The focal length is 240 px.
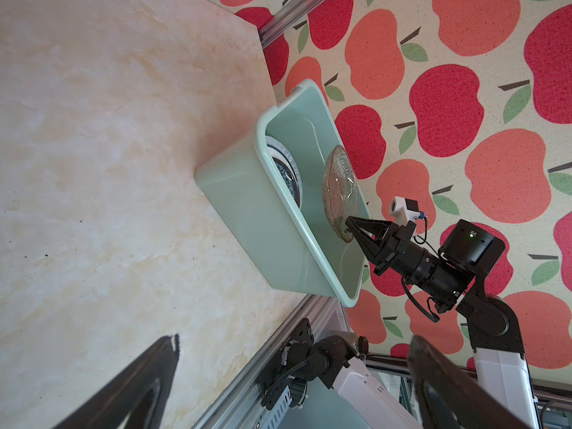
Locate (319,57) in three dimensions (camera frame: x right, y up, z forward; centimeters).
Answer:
(9.5, 41.1, 66.3)

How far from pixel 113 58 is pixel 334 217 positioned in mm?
424

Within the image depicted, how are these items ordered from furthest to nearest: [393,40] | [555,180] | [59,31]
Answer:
1. [393,40]
2. [555,180]
3. [59,31]

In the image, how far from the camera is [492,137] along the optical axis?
19.52 inches

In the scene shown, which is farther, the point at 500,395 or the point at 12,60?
the point at 500,395

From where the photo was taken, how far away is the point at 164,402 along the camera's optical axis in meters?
0.089

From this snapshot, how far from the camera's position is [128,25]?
15.38 inches

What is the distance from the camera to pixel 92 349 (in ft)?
0.975

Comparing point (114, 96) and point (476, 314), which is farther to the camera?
point (114, 96)

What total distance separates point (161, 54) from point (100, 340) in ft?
1.405

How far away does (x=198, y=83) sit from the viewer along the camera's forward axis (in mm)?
481

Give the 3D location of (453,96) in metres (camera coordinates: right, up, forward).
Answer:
(0.371, 0.244, 0.516)

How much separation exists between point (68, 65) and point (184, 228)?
0.253m

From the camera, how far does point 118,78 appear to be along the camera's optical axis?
367 millimetres

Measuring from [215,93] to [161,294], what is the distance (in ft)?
1.259

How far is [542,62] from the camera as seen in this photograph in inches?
16.92

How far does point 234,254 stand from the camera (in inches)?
19.06
